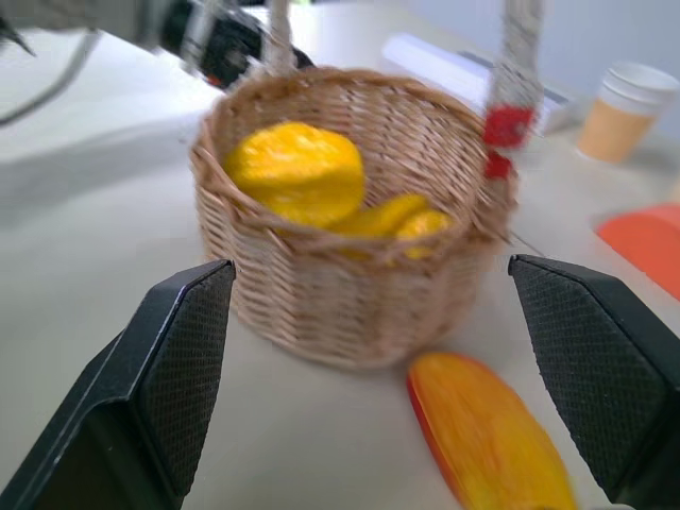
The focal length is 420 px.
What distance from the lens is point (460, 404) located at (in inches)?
7.78

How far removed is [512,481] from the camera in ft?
0.567

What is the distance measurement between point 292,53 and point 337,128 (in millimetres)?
68

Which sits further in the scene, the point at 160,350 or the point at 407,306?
the point at 407,306

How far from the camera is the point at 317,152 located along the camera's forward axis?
0.828ft

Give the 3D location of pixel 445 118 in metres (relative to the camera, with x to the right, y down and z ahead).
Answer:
(0.077, -0.094, 0.289)

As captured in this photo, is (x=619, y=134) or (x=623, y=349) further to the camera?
(x=619, y=134)

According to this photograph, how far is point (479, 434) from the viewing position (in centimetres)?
18.7

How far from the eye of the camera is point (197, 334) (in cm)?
7.5

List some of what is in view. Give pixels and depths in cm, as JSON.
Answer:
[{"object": "basket", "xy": [351, 288], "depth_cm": 19.0}]

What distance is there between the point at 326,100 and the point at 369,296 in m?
0.180

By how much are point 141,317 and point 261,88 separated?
24.1 centimetres

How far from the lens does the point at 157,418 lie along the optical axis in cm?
6.1

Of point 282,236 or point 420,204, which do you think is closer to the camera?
point 282,236

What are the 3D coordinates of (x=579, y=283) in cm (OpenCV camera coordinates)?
(4.5, 0.5, 7.6)

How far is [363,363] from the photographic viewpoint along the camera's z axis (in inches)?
8.98

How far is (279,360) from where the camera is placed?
24.0 centimetres

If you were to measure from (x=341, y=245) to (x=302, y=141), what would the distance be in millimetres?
106
